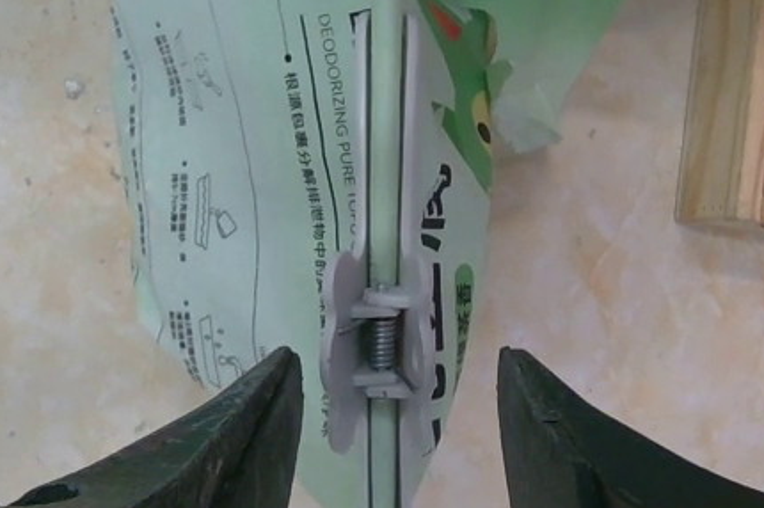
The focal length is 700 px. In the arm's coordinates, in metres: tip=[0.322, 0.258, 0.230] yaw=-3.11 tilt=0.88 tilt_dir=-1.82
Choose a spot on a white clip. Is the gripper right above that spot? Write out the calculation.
White clip: at (379, 322)
Where the gripper would land: (388, 361)
Error right in the picture ≈ -0.003 m
Error up in the picture ≈ 0.009 m
Picture right, in the arm's axes = (cos(yaw), sin(yaw)) = (cos(-3.11), sin(-3.11)) = (-1.000, -0.032)
Picture up, in the arm's axes = (-sin(yaw), cos(yaw)) = (0.032, -1.000)
Move = error right * picture right + error up * picture up = -0.003 * (-1.000, -0.032) + 0.009 * (0.032, -1.000) = (0.003, -0.009) m
Target = tip + move = (0.322, 0.258) + (0.003, -0.009) = (0.325, 0.249) m
Length of the move = sqrt(0.003^2 + (-0.009)^2) = 0.009 m
Lined up (within 0.02 m)? 0.009 < 0.02, so yes
